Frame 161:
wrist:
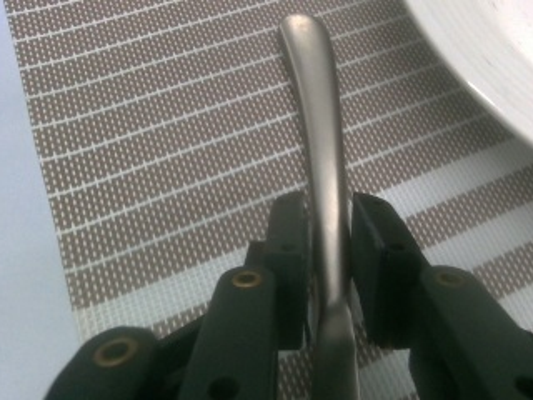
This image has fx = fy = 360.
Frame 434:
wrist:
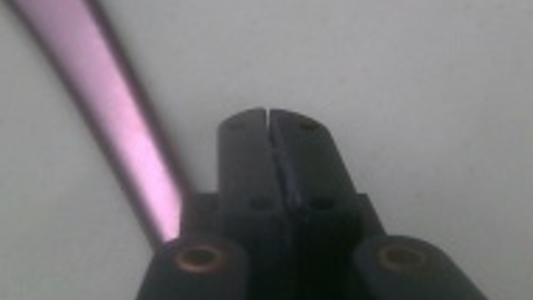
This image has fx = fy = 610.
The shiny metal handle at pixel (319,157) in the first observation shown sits 11 cm from the camera.
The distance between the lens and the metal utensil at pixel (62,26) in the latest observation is 12 cm.
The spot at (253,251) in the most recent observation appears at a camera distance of 8 cm.
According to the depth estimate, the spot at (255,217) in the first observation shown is 11 cm from the camera.
